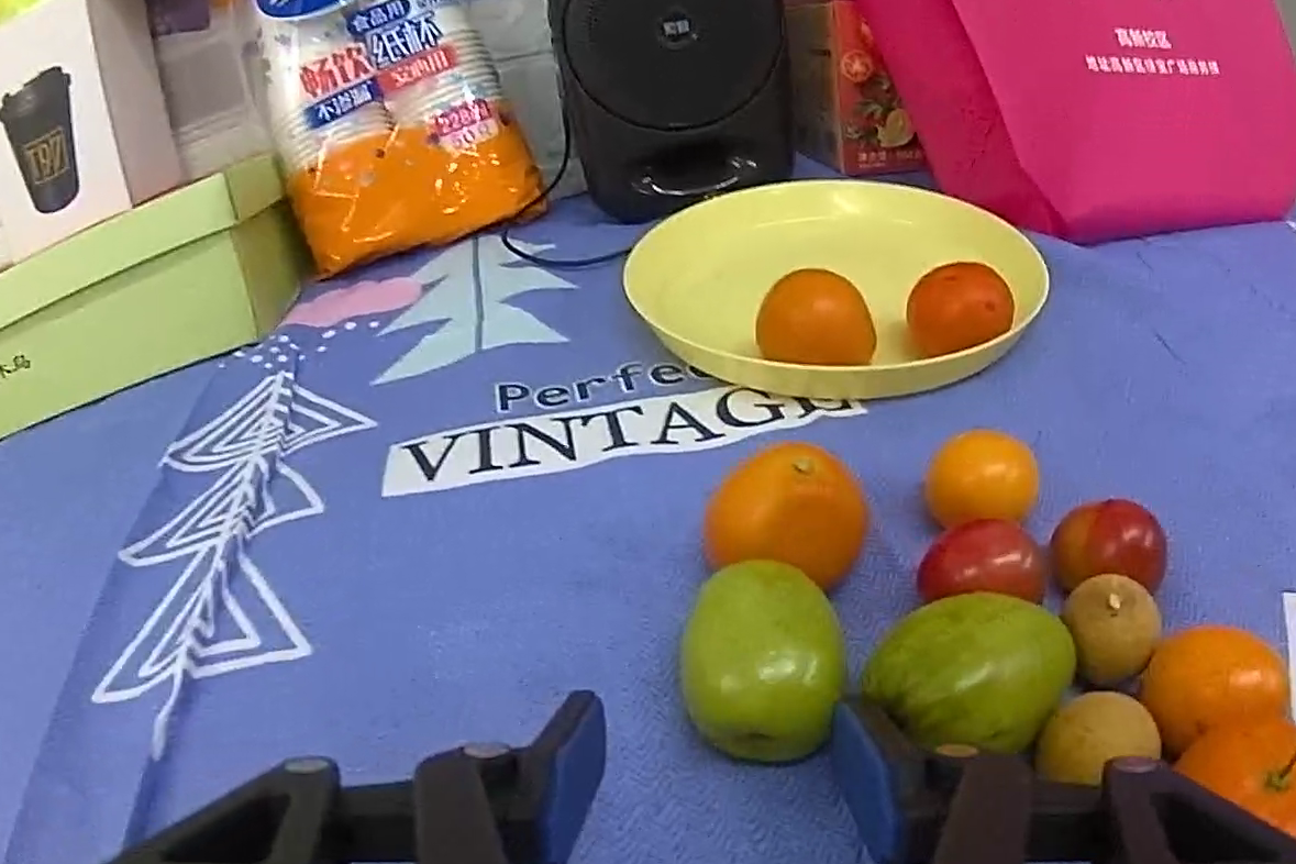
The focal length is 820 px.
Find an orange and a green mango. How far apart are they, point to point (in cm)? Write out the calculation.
Orange: at (786, 506), depth ≈ 19.8 cm
Green mango: at (762, 644), depth ≈ 15.8 cm
Difference in the image plane ≈ 2.8 cm
Depth difference = 19.8 - 15.8 = 4.0 cm
Total distance = √(difference in the image plane² + depth difference²) = √(2.8² + 4.0²) = 4.9 cm
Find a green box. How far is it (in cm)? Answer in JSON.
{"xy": [176, 283], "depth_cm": 34.6}
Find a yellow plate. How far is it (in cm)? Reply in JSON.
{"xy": [700, 273], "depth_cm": 37.1}
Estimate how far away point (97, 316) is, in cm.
33.8
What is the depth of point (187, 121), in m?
0.425
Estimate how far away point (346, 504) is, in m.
0.260
